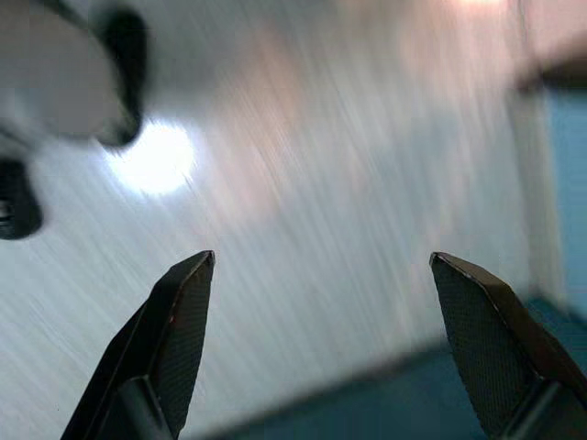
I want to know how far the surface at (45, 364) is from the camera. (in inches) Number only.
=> 26.4
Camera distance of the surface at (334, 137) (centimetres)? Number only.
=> 57.9
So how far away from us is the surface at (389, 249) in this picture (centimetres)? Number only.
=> 67.5
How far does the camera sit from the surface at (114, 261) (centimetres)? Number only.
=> 61.0
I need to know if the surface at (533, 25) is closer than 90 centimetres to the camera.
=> Yes
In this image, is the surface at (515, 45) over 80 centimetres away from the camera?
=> No
